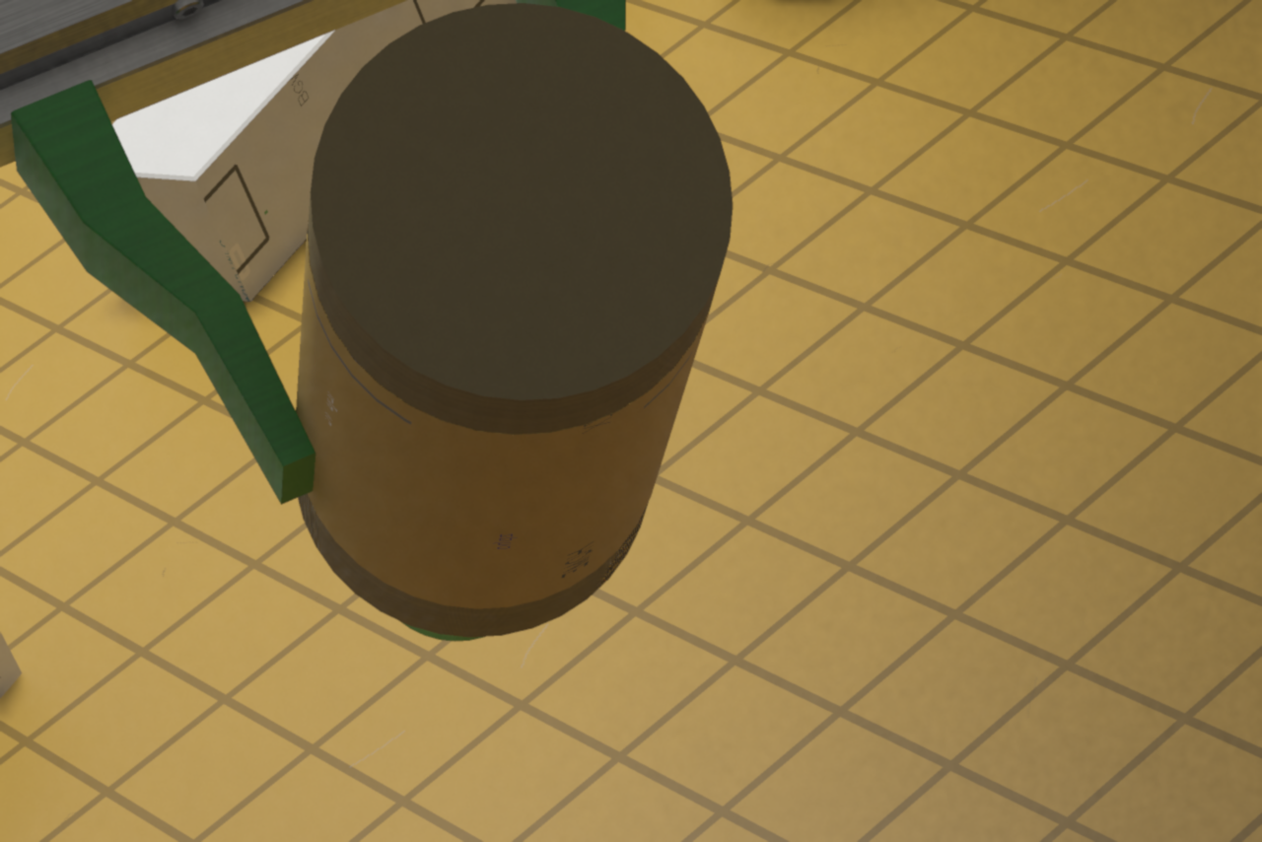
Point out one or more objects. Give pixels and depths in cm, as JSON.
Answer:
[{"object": "bottle", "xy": [502, 312], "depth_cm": 62.4}]

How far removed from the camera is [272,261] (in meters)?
1.20

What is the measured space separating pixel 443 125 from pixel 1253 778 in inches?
13.59

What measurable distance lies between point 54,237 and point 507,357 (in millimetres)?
646

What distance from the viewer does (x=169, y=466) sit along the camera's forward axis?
1.14 metres

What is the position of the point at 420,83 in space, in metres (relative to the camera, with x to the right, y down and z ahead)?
(-0.029, -0.046, 0.633)

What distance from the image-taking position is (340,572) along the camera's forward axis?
73.3 cm

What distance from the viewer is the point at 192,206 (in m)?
1.18

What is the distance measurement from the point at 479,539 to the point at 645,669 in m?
0.34

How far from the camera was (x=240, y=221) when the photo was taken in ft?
3.89

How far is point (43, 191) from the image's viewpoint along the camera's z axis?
718mm

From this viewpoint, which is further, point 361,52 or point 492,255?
point 361,52

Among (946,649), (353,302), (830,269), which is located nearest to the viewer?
(353,302)

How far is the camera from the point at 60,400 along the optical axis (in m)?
1.18

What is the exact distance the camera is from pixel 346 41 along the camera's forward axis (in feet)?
3.98

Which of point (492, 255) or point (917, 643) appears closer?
point (492, 255)

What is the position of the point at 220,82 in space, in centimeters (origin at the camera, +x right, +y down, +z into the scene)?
(-10.6, -8.7, 120.5)

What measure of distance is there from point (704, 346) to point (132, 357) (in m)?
0.17
